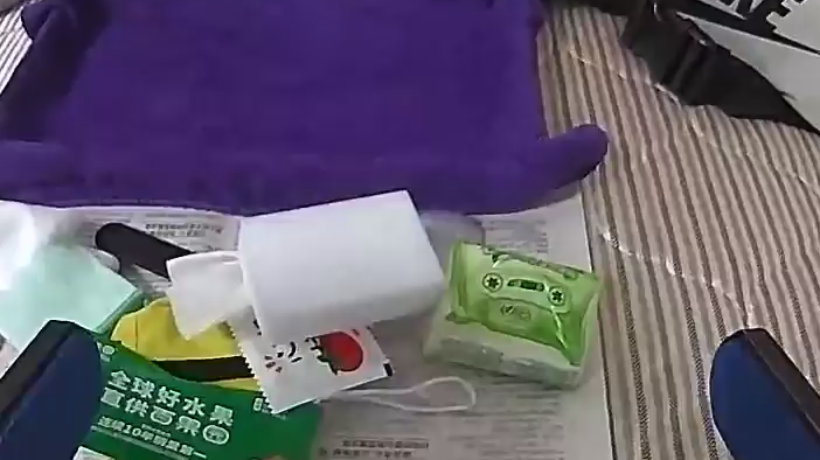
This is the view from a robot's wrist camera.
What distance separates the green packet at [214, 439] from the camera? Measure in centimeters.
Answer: That's 27.0 centimeters.
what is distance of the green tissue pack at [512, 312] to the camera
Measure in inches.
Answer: About 12.2 inches from the camera.
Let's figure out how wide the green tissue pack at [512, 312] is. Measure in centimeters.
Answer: Approximately 7.0 centimeters.
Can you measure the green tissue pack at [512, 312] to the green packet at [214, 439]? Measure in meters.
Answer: It comes to 0.140 meters.
